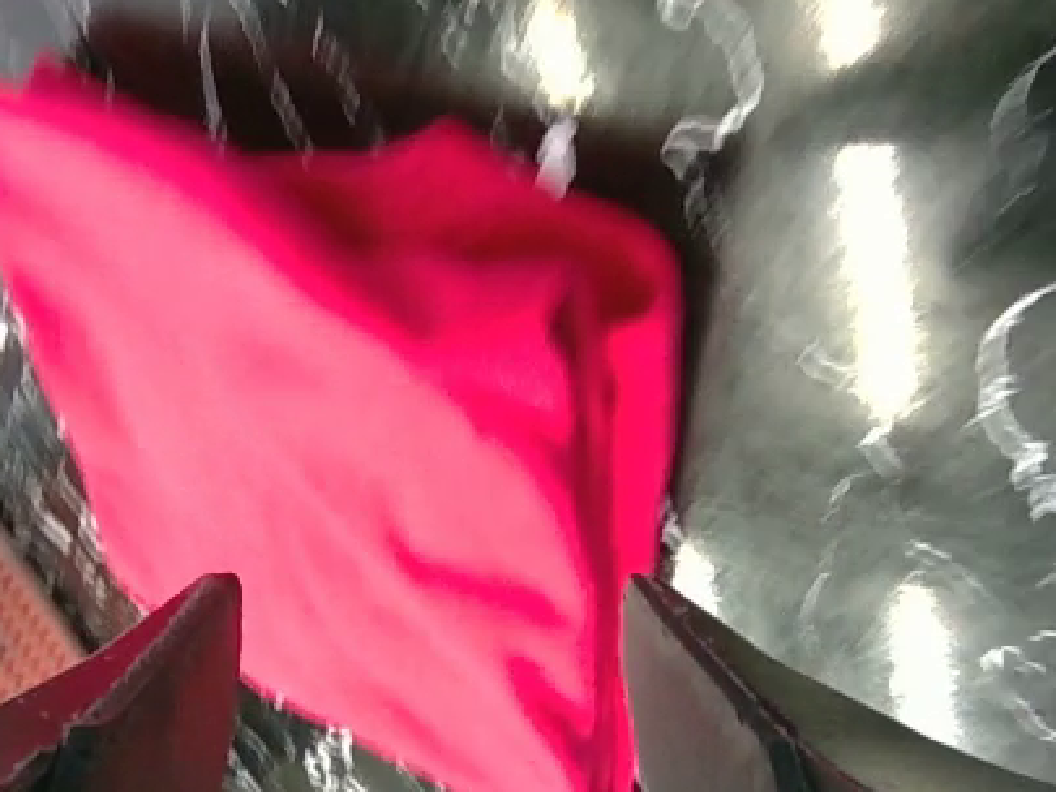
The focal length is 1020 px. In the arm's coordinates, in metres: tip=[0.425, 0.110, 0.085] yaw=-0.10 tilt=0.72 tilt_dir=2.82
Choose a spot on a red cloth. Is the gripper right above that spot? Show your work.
Red cloth: pixel (368, 384)
Going straight down, the gripper lands at: (663, 384)
Gap right in the picture ~ -0.051 m
Gap up in the picture ~ -0.010 m
Picture right, in the arm's axes = (cos(yaw), sin(yaw)) = (cos(-0.10), sin(-0.10)) = (0.995, -0.100)
Picture up, in the arm's axes = (-sin(yaw), cos(yaw)) = (0.100, 0.995)
Move = gap right * picture right + gap up * picture up = -0.051 * (0.995, -0.100) + (-0.010) * (0.100, 0.995) = (-0.052, -0.005) m
Goal = tip + move = (0.425, 0.110) + (-0.052, -0.005) = (0.373, 0.105) m
Distance to move = sqrt((-0.052)**2 + (-0.005)**2) = 0.052 m
Lined up (within 0.02 m)? 0.052 >= 0.02, so no
